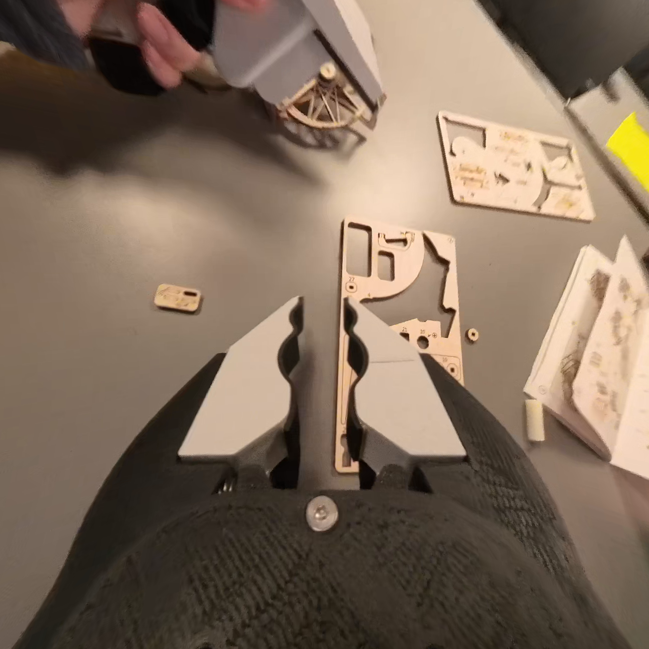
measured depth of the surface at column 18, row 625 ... 0.111 metres
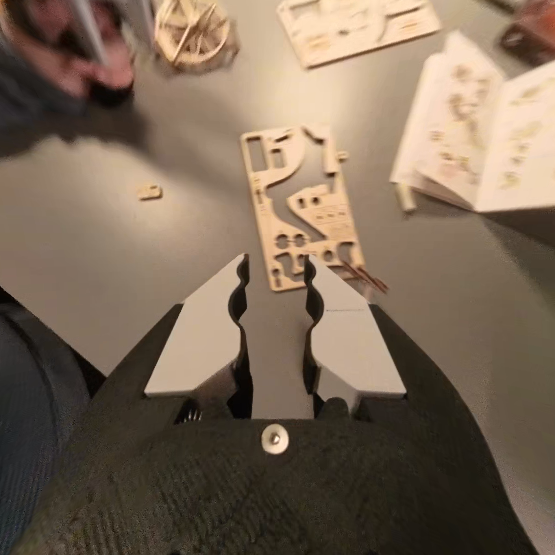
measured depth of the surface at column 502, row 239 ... 0.231 metres
